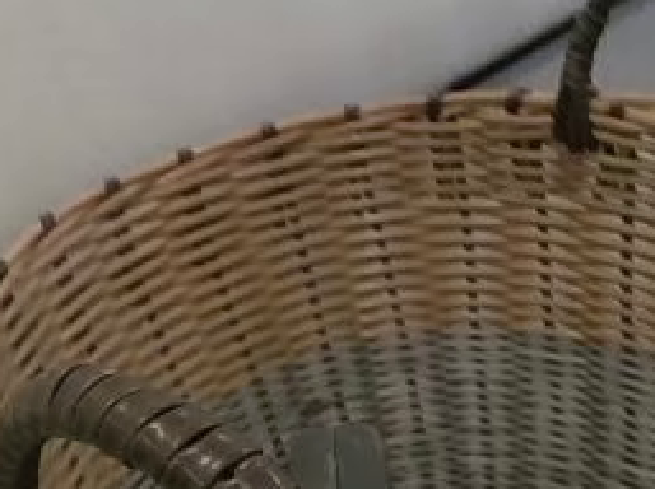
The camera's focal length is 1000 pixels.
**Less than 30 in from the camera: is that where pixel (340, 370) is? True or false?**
True.

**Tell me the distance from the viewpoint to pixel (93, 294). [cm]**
About 38.9 cm.

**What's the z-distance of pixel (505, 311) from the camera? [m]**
About 0.453 m.

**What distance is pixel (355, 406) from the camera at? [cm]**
About 46.9 cm.

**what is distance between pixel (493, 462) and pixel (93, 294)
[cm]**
About 19.9 cm.

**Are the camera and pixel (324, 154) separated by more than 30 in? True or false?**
False.

